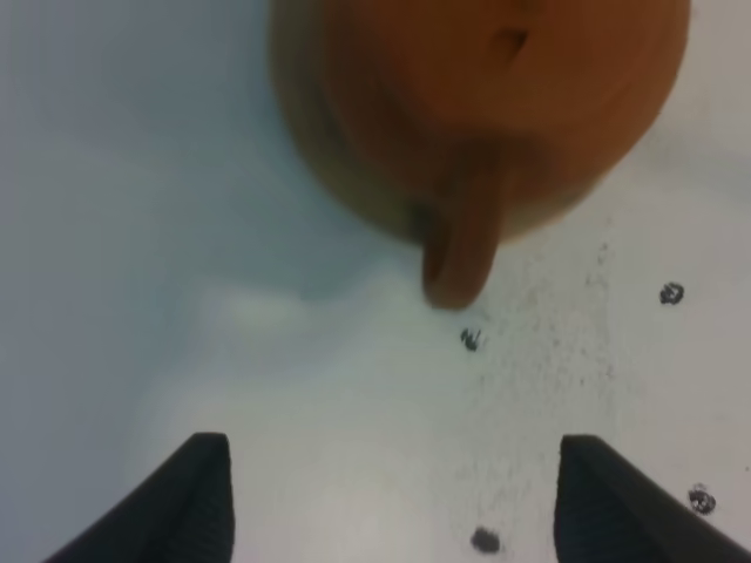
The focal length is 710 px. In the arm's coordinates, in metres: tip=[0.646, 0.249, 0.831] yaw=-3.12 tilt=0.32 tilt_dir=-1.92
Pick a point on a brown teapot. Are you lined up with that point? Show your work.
Brown teapot: pixel (494, 108)
Going straight down, the gripper lands at: (354, 352)
Error right in the picture ≈ 0.025 m
Error up in the picture ≈ 0.064 m
Picture right, in the arm's axes = (cos(yaw), sin(yaw)) = (cos(-3.12), sin(-3.12)) = (-1.000, -0.022)
Picture up, in the arm's axes = (-sin(yaw), cos(yaw)) = (0.022, -1.000)
Move = error right * picture right + error up * picture up = 0.025 * (-1.000, -0.022) + 0.064 * (0.022, -1.000) = (-0.024, -0.065) m
Goal = tip + move = (0.646, 0.249) + (-0.024, -0.065) = (0.622, 0.184) m
Length of the move = sqrt((-0.024)^2 + (-0.065)^2) = 0.069 m
Lined up (within 0.02 m)? 0.069 >= 0.02, so no
